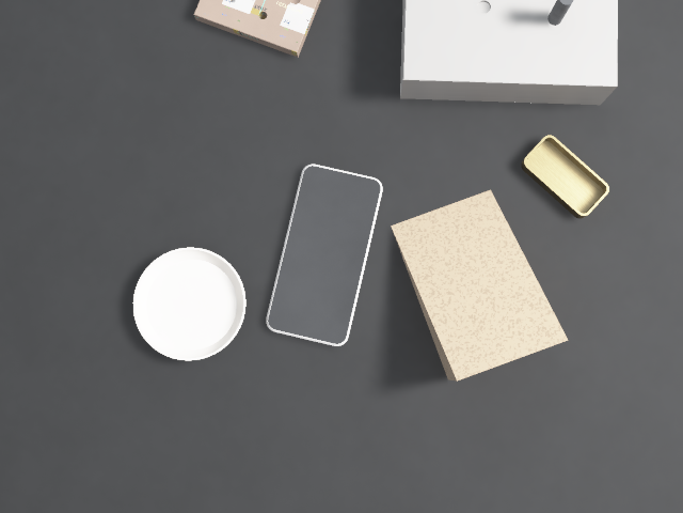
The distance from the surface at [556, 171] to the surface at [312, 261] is 24 cm.
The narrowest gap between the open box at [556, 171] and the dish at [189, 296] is 28 cm.
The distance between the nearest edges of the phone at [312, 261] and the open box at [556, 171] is 13 cm.
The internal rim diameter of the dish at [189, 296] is 10 cm.
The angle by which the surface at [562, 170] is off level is 0 degrees.
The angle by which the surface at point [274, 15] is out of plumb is 90 degrees.
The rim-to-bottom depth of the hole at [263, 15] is 1 cm.
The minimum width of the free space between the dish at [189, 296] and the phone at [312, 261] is 2 cm.
